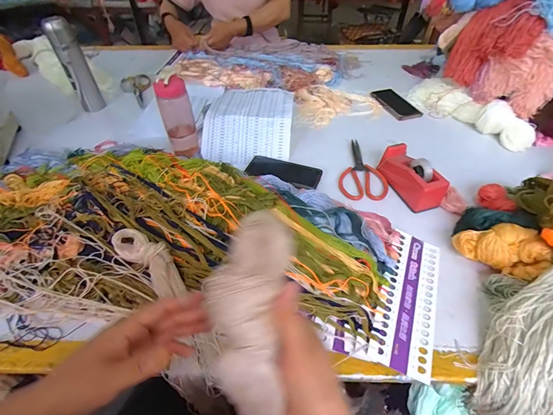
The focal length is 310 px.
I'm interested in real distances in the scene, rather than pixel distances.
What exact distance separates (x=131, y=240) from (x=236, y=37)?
0.96m

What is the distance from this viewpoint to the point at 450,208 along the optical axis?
0.61 meters

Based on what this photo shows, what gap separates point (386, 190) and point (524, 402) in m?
0.40

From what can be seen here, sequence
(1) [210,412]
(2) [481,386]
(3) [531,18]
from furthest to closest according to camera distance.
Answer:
(3) [531,18] > (1) [210,412] > (2) [481,386]

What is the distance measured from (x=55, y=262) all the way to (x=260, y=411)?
1.435 feet

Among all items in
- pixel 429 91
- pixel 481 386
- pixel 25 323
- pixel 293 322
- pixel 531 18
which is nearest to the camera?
pixel 293 322

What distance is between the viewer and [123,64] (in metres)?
1.03

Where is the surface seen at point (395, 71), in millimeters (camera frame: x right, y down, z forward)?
(402, -460, 1029)

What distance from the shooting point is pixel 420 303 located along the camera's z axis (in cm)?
47.9

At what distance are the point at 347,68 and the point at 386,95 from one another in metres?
0.20

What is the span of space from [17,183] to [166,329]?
51.2cm

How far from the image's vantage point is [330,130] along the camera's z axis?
80.5 cm

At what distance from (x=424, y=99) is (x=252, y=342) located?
0.88m

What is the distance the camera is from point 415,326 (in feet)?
1.49

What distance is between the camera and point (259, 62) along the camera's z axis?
1.02m

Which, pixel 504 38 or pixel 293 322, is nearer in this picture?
pixel 293 322

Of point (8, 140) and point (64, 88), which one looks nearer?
point (8, 140)

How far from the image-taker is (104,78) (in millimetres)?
957

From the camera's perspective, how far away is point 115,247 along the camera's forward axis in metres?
0.50

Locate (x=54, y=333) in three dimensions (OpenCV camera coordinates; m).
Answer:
(-0.329, 0.187, 0.453)

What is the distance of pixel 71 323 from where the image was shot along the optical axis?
0.46m

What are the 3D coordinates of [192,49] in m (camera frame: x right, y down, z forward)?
(-0.307, -0.575, 1.116)

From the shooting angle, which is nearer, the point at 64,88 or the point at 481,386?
the point at 481,386
